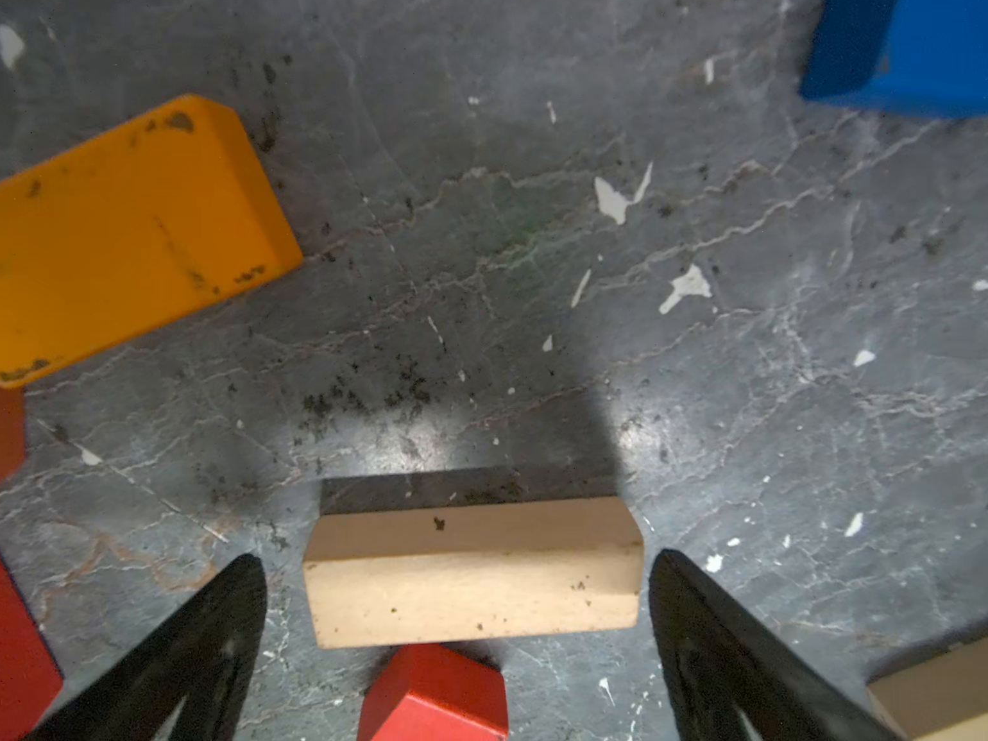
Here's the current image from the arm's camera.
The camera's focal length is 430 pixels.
camera range to the tan bar	96 mm
the tan bar max extent	75 mm
